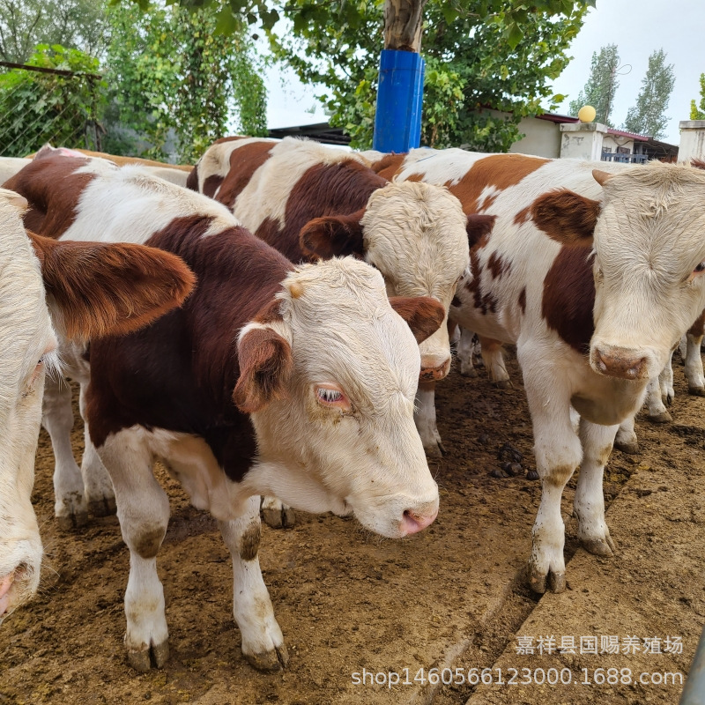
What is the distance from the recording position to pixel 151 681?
2.49m

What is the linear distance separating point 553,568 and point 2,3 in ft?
86.9

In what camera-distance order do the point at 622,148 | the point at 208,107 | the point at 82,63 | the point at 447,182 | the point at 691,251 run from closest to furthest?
the point at 691,251 < the point at 447,182 < the point at 82,63 < the point at 208,107 < the point at 622,148

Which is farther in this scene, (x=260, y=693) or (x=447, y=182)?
(x=447, y=182)

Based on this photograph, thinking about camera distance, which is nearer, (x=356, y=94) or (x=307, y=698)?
(x=307, y=698)

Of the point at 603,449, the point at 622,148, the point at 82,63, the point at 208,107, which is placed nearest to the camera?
the point at 603,449

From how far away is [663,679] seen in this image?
2.56m

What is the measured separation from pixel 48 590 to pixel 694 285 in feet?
10.9

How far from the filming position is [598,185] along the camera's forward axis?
344 cm

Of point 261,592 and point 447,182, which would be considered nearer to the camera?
point 261,592

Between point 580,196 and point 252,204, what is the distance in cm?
208

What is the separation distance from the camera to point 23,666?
2.53 m

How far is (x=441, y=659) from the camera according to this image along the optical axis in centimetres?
261

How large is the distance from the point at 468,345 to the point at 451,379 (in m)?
0.42

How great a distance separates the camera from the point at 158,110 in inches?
471

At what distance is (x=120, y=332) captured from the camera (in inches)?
82.5

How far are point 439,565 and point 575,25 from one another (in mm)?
9478

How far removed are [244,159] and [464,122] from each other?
827cm

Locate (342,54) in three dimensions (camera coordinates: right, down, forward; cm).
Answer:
(-18, -523, 1084)

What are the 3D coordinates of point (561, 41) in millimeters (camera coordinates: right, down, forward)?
(3703, -5497, 10938)

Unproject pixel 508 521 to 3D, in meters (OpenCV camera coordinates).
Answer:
(0.96, 1.04, 3.80)

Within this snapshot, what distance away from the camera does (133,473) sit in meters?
2.50

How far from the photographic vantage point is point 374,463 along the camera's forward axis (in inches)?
77.4
